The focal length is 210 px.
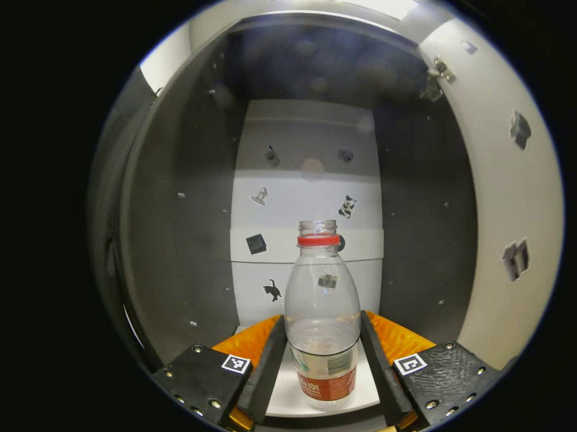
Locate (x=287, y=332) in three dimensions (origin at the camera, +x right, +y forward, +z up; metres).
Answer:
(-0.005, 0.122, -0.095)

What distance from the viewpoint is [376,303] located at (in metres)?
0.409

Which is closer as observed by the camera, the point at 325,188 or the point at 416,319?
the point at 416,319

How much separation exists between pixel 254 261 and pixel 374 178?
36.2 cm

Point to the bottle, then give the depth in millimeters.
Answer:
[322,315], 111 millimeters

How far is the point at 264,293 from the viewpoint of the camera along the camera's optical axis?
0.424 m

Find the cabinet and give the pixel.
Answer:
(186,227)

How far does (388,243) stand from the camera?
0.382 m

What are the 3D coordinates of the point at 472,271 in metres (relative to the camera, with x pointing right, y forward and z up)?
(0.198, 0.141, -0.072)

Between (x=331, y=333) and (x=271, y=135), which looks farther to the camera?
(x=271, y=135)

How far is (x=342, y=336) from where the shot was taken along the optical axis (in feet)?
0.351

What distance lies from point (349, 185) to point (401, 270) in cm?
25.1

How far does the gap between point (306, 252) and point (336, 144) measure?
16.25 inches

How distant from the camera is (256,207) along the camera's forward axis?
430 mm

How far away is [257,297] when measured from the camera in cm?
42.2

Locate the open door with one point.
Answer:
(507, 196)

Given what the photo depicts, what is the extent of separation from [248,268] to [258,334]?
31.7 cm

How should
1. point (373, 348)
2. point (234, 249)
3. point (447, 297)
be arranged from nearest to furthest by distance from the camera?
point (373, 348) < point (447, 297) < point (234, 249)

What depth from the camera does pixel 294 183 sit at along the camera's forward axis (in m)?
0.442

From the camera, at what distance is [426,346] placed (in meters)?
0.074
